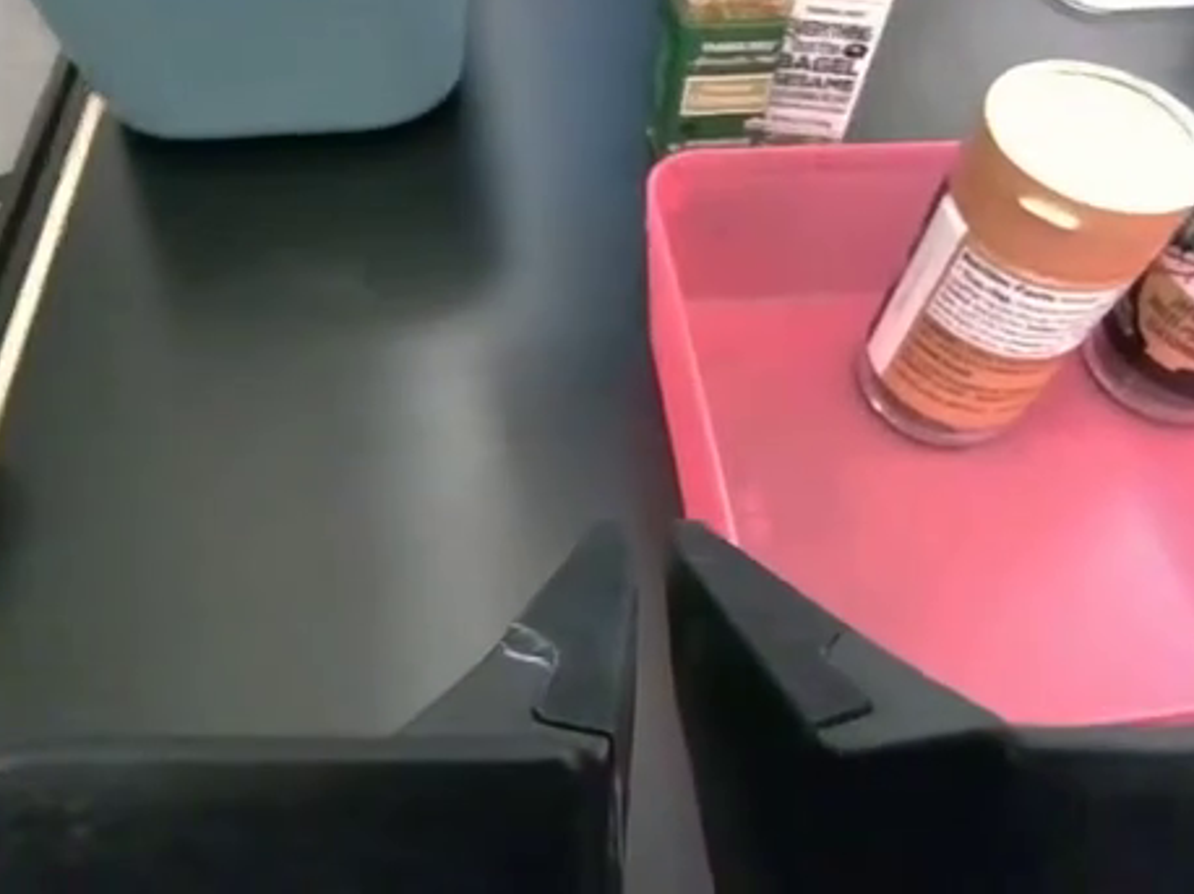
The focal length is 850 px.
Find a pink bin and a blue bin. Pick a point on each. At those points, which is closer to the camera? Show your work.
Pink bin: at (1119, 569), depth ≈ 27.0 cm
Blue bin: at (228, 45), depth ≈ 31.1 cm
Compare the depths: 27.0 < 31.1
Closer: pink bin
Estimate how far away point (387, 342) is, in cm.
30.9
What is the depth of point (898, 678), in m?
0.066
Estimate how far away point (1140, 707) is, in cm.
24.5
